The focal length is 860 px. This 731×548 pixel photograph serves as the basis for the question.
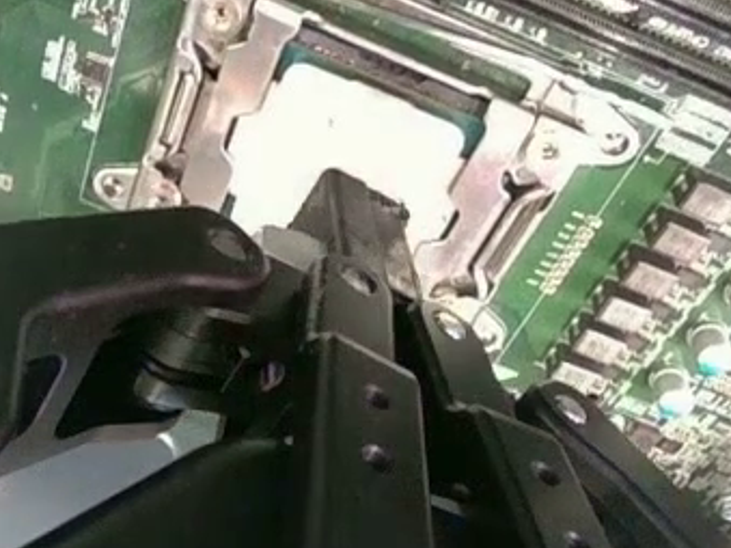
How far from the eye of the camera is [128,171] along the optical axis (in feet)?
0.63

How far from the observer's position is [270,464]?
8.8 cm

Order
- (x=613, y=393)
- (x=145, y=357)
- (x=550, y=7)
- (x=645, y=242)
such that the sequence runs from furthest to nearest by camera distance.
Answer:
(x=613, y=393) > (x=645, y=242) > (x=550, y=7) > (x=145, y=357)

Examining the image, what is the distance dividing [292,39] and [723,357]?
0.385 feet

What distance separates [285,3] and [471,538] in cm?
11.0

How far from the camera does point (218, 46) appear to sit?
17.1cm

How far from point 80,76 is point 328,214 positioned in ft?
0.23

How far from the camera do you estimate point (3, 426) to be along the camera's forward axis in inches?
2.76

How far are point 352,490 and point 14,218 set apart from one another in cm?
15.6

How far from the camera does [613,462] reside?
116mm

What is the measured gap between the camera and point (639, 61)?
16.8cm

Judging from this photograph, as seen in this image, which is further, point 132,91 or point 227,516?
point 132,91

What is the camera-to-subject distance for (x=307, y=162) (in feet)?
0.59

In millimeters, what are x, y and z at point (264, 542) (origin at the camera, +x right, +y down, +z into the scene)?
(-9, 25, 78)

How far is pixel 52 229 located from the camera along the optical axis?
0.10m

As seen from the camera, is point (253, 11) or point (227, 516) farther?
point (253, 11)

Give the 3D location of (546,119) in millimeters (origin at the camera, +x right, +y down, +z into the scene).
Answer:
(36, -31, 174)

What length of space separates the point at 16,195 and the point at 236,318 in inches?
4.46

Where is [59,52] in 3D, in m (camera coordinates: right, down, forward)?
(-0.066, -0.048, 0.178)

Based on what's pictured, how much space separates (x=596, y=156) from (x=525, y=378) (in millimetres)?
63

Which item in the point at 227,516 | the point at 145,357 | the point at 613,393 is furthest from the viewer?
the point at 613,393

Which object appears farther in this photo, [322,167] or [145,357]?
[322,167]

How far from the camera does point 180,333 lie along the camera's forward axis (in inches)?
4.29
